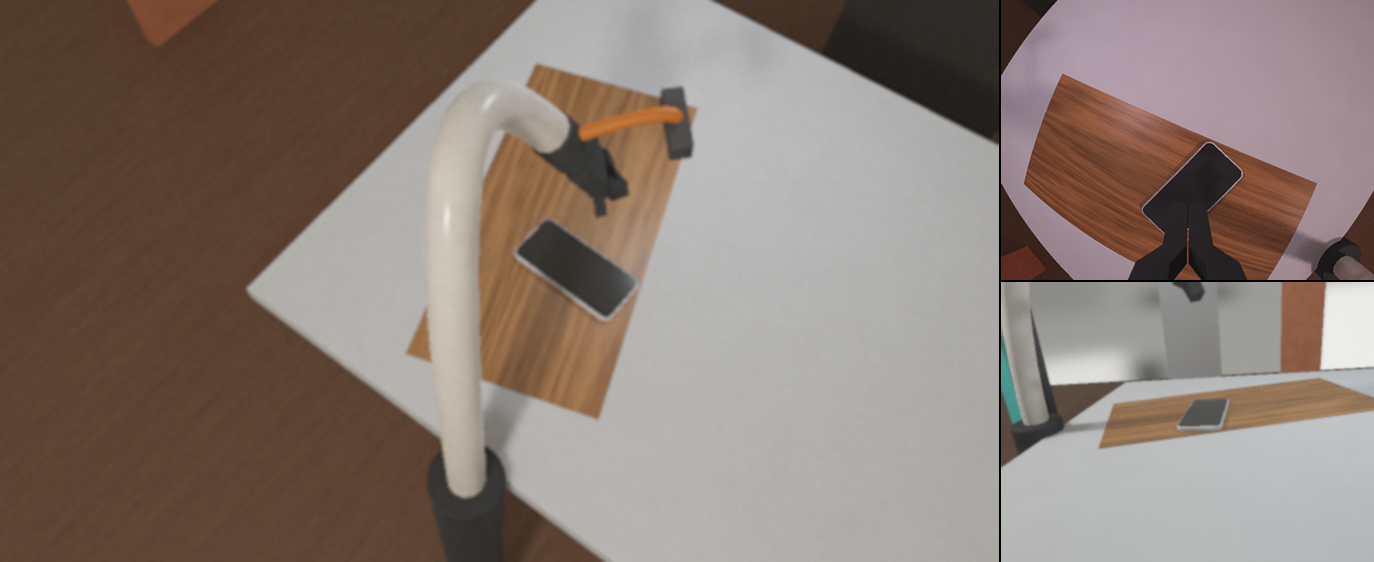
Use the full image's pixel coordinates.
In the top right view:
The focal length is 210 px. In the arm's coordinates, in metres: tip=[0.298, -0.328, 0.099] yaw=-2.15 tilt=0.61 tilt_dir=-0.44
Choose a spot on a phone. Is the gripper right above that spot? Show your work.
Phone: at (1194, 184)
Spot straight below the gripper: (1201, 175)
Error right in the picture ≈ -0.011 m
Error up in the picture ≈ -0.014 m
Picture right, in the arm's axes = (cos(yaw), sin(yaw)) = (cos(-2.15), sin(-2.15)) = (-0.547, -0.837)
Picture up, in the arm's axes = (-sin(yaw), cos(yaw)) = (0.837, -0.547)
Move = error right × picture right + error up × picture up = -0.011 × (-0.547, -0.837) + (-0.014) × (0.837, -0.547) = (-0.006, 0.017) m
Goal = tip + move = (0.298, -0.328) + (-0.006, 0.017) = (0.292, -0.311) m
Distance to move = √((-0.006)² + 0.017²) = 0.018 m
Lined up (within 0.02 m)? 0.018 < 0.02, so yes
